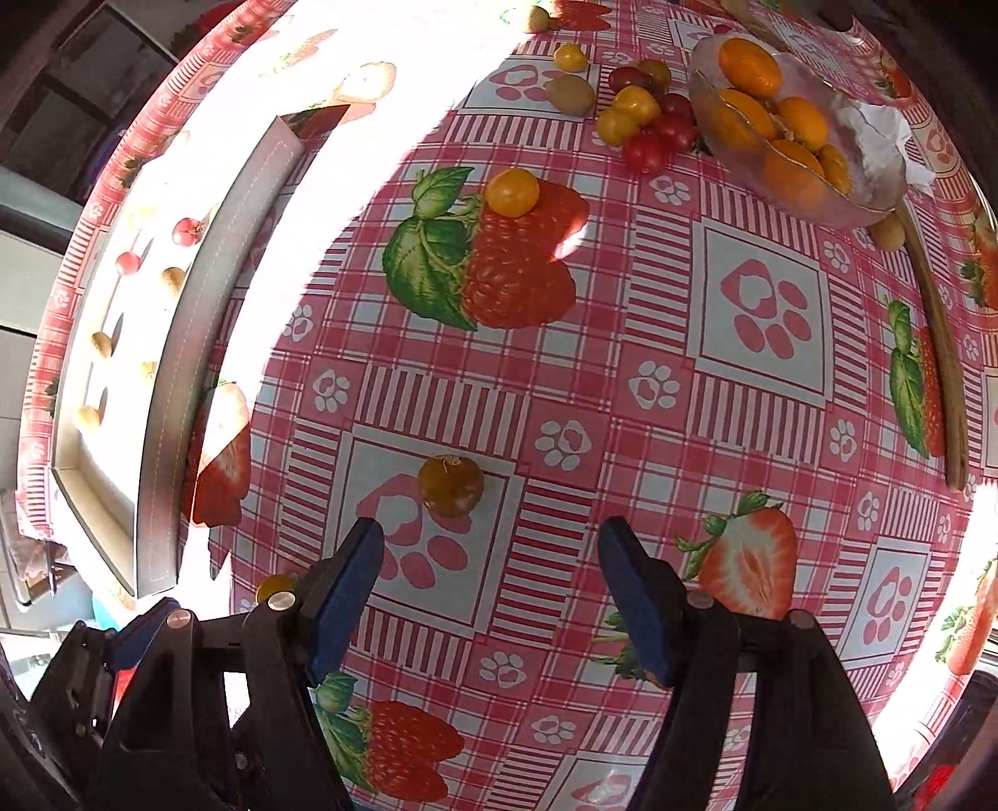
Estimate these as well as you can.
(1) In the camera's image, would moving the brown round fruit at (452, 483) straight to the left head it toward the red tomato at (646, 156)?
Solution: no
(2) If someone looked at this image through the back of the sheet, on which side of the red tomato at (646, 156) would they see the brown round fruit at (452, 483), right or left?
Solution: right
